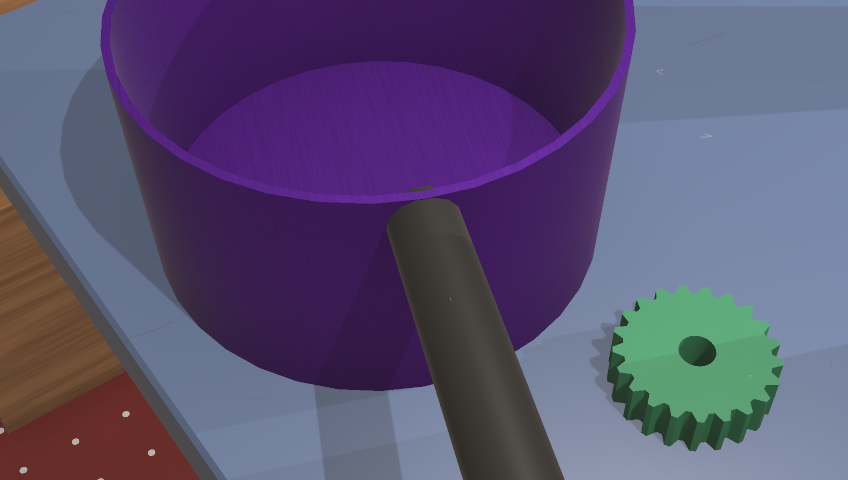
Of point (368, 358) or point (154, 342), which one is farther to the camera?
point (154, 342)

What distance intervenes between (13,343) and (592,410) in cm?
83.8

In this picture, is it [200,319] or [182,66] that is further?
[182,66]

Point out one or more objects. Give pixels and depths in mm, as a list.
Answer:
- pot (372, 136): 499 mm

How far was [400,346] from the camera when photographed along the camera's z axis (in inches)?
16.00

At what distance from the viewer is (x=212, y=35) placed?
1.578 ft

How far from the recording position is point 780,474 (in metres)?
0.404

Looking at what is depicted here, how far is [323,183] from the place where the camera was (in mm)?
482

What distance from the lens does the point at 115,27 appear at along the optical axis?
41.0 centimetres

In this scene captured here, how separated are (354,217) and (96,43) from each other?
9.23 inches

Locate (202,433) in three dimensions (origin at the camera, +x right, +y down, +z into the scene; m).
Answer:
(-0.072, 0.063, 0.414)

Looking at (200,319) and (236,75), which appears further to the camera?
(236,75)

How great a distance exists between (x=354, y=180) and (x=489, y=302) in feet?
0.560

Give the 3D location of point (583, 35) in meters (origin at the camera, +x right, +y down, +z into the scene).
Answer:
(0.057, -0.073, 0.456)

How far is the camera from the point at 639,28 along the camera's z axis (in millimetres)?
548

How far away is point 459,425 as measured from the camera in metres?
0.293

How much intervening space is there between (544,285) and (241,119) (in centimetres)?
15.6

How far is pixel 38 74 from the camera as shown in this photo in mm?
530
